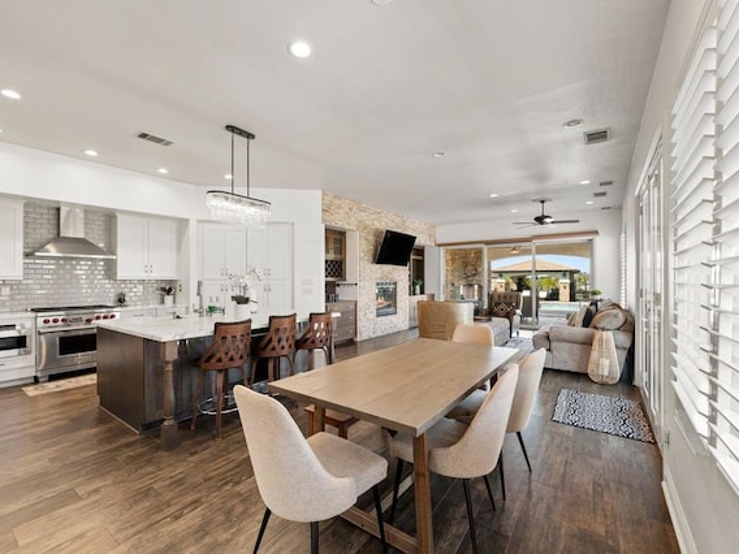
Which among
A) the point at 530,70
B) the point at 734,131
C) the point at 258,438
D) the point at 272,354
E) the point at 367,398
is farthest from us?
the point at 272,354

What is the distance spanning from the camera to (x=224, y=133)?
3.67m

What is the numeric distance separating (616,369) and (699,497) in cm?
332

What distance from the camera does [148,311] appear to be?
5.44 meters

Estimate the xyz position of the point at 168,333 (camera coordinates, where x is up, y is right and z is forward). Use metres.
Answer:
(-0.46, -1.63, 2.87)

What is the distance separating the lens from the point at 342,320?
7.02 m

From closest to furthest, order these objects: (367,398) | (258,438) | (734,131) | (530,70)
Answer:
(734,131) < (258,438) < (367,398) < (530,70)

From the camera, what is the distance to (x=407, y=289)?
9.19 meters

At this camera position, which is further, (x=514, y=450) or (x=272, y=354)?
(x=272, y=354)

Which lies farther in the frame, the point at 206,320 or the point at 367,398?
the point at 206,320

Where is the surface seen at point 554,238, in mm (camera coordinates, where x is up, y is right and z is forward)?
(912, 4393, 8690)

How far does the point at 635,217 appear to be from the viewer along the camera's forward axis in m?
4.34

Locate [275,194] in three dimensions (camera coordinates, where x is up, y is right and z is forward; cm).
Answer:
(137, -158, 596)

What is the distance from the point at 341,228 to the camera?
7.03m

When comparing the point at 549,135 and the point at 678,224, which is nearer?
the point at 678,224

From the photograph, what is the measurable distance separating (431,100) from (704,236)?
2249 millimetres

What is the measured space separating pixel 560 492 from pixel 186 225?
576 centimetres

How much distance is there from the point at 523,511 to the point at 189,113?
3.95 meters

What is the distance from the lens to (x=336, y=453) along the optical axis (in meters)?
1.75

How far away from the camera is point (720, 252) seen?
50.7 inches

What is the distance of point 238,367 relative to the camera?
10.5 feet

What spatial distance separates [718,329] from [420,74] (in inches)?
91.8

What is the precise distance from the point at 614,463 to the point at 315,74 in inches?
139
